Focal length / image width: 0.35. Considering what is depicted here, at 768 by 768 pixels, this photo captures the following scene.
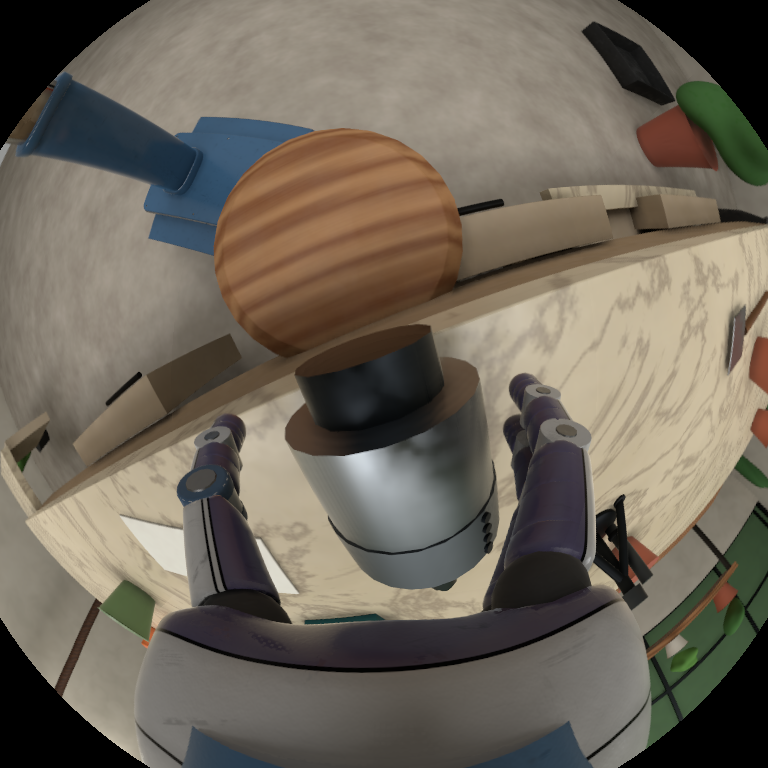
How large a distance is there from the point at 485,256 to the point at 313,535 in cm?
46.5

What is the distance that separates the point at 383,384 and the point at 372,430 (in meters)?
0.018

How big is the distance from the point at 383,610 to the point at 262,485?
311 millimetres

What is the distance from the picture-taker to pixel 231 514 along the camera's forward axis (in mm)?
62

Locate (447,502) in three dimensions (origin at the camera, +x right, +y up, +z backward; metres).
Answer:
(0.026, -0.048, -0.100)

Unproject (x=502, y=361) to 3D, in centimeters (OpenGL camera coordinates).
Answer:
(8.7, 1.6, -18.5)

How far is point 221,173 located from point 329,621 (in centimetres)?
116.2

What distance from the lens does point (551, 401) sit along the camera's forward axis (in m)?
0.088

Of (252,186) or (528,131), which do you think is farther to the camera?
(528,131)

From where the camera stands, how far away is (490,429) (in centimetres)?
20.6

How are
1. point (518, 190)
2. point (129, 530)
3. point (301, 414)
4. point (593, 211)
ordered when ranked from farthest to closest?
point (518, 190)
point (593, 211)
point (129, 530)
point (301, 414)

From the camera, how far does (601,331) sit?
0.592 ft

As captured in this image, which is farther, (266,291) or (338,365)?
(266,291)

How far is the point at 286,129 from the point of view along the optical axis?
22.48 inches

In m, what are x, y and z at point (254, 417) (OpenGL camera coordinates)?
(-0.099, -0.026, -0.190)

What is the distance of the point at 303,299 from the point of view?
36.7 cm

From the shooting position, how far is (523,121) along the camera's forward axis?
70.3cm

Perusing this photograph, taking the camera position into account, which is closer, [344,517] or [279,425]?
[344,517]

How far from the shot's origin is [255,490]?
21.6 centimetres

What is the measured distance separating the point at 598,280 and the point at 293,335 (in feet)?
1.261

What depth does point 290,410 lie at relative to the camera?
189 mm

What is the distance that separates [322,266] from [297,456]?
0.320 meters

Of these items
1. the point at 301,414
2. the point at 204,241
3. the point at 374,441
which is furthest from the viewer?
the point at 204,241
